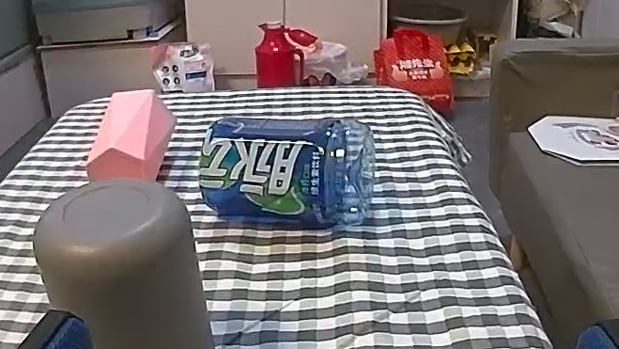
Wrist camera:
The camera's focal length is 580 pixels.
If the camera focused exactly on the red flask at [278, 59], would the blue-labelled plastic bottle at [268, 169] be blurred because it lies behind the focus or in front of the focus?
in front of the focus
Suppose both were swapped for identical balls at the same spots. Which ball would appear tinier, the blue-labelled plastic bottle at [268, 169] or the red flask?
the red flask
